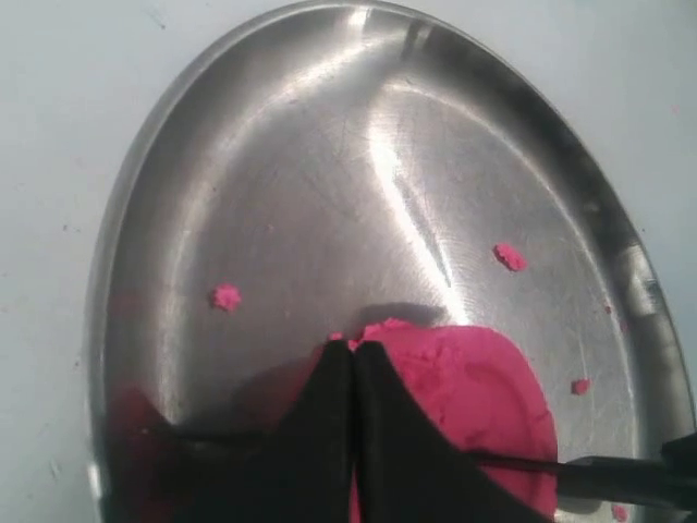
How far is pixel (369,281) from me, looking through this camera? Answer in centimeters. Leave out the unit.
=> 17.5
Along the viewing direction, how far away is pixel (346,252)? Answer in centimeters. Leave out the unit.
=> 17.4
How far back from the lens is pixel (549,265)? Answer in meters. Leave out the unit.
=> 0.241
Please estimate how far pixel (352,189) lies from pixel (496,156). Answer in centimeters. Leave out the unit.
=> 9.1
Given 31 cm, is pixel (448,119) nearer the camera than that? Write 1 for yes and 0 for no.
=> 1
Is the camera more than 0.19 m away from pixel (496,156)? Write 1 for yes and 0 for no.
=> 1
